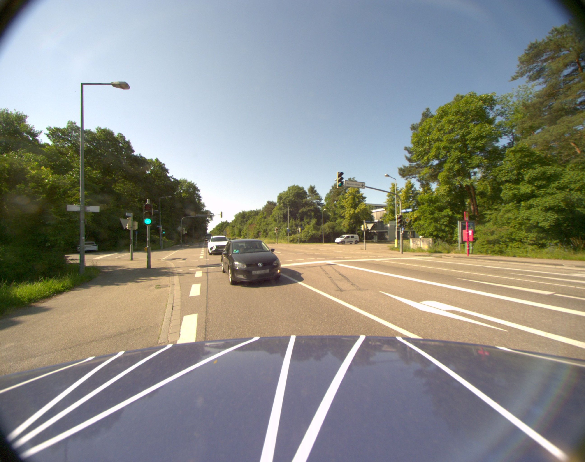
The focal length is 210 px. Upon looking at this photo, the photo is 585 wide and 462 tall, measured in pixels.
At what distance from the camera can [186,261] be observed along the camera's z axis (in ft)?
47.4

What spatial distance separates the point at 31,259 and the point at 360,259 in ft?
50.1

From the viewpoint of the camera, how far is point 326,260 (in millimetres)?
12475

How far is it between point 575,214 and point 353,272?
1669 cm

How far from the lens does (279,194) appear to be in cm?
6932

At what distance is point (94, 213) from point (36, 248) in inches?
91.0

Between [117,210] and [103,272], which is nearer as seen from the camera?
[103,272]

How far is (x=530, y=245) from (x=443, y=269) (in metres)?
11.2

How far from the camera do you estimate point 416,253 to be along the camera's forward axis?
19.2m

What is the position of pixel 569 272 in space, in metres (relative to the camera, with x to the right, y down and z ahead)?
(12.46, 1.76, 9.29)

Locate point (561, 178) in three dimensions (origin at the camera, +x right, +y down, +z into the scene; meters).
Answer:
(17.38, -3.56, 13.33)

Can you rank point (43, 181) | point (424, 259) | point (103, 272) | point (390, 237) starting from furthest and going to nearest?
point (390, 237) → point (424, 259) → point (103, 272) → point (43, 181)

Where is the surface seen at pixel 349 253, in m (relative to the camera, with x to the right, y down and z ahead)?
(5.05, 1.83, 18.42)

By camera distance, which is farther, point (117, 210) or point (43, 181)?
point (117, 210)

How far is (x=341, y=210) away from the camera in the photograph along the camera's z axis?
4704 centimetres

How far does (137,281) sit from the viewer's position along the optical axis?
8371 mm

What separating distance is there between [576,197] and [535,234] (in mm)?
2956

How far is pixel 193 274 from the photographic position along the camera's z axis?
935 cm

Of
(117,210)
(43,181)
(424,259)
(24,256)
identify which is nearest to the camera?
(24,256)

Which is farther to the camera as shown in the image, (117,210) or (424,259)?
(117,210)

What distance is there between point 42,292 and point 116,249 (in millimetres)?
29931

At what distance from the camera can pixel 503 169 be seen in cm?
1621

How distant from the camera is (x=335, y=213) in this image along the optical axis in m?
53.9
